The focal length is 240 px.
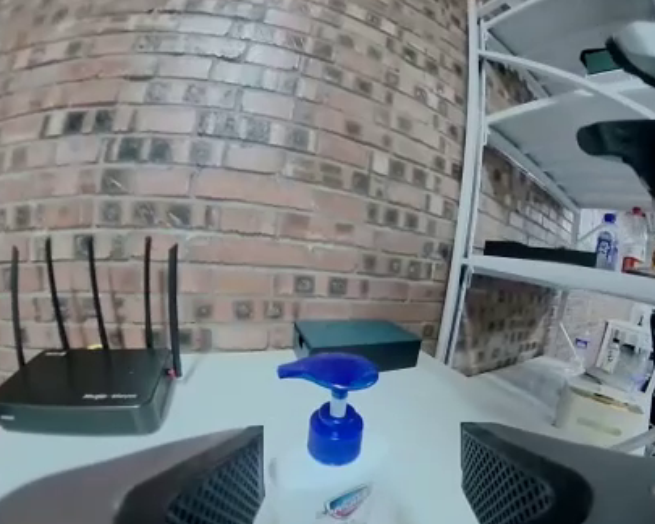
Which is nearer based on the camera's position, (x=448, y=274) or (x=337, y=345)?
(x=337, y=345)

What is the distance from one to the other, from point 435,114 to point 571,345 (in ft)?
4.09

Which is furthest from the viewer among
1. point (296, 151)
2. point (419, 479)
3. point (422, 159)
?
point (422, 159)

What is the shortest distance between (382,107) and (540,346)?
4.447ft

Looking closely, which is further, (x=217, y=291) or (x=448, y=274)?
(x=448, y=274)

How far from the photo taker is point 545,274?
1.320ft

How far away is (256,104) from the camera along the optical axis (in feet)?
1.56

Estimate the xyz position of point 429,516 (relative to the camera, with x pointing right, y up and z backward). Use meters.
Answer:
(0.085, -0.230, -0.134)

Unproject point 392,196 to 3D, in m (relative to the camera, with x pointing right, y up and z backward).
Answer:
(0.155, 0.165, -0.592)

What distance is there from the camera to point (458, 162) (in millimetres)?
659

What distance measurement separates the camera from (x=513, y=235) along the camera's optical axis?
78.3 cm

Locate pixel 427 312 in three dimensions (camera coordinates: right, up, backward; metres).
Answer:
(0.289, -0.142, -0.654)

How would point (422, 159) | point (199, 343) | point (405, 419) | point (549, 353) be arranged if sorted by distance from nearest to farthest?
point (405, 419), point (199, 343), point (422, 159), point (549, 353)

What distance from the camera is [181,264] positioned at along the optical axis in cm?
44.9

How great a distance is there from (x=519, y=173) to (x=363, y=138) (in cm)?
68.9

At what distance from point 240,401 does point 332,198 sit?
1.411ft

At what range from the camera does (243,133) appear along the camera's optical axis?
1.549 ft

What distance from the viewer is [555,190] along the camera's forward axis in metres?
0.81

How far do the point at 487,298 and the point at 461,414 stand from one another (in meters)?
0.59

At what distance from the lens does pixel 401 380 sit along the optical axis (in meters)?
0.40

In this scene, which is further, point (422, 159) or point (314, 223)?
point (422, 159)

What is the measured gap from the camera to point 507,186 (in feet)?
2.45

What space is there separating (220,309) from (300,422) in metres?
0.29
